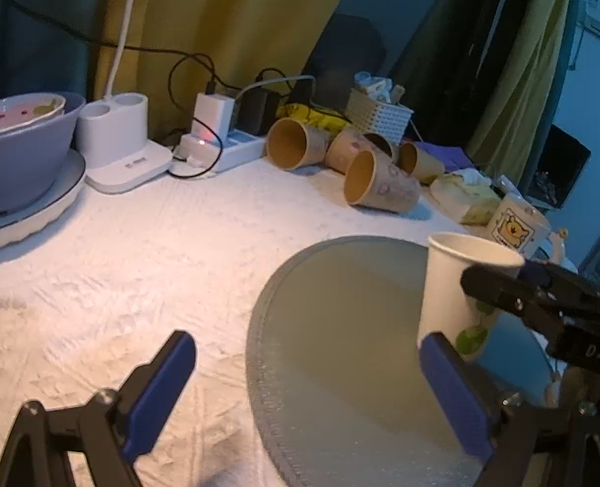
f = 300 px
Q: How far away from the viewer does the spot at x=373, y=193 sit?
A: About 34.4 centimeters.
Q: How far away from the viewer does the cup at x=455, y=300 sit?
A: About 17.2 centimeters.
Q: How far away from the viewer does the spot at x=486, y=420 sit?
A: About 6.0 centimeters.
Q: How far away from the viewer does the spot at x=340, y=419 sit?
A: About 14.9 centimeters.
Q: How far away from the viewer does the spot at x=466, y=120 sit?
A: About 98.9 centimeters.
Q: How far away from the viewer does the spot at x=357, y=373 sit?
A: About 17.9 centimeters.
